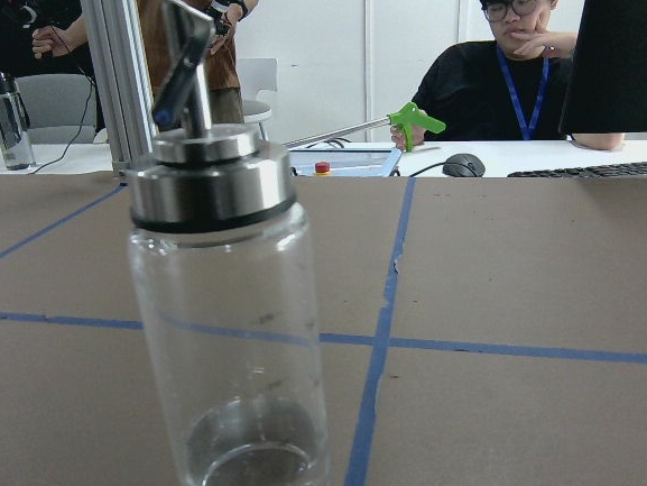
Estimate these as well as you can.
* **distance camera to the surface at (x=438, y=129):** 127.8 centimetres
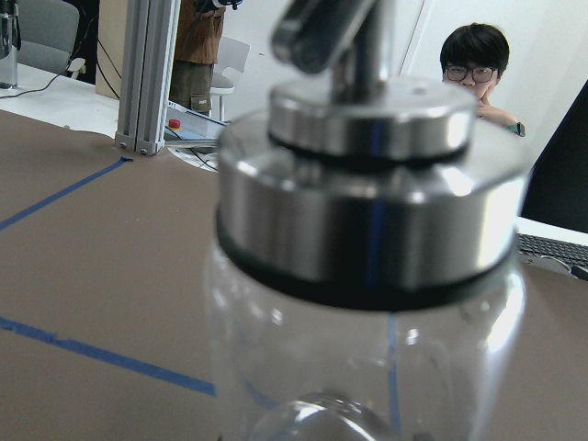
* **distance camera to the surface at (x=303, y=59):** 27.7 centimetres
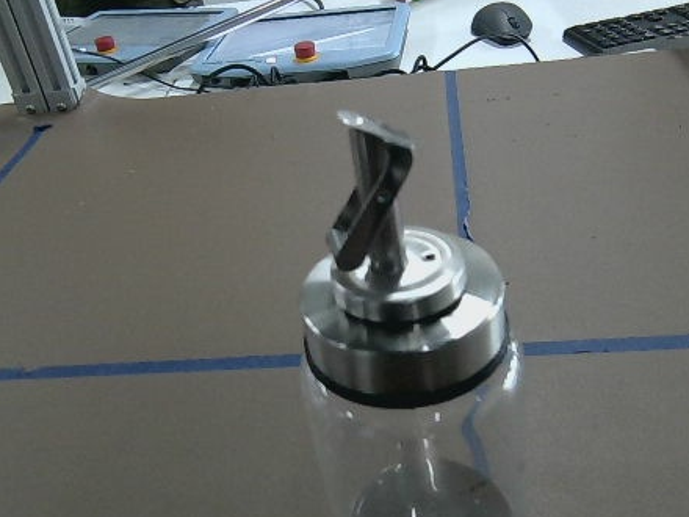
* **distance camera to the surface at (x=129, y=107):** 73.5 centimetres
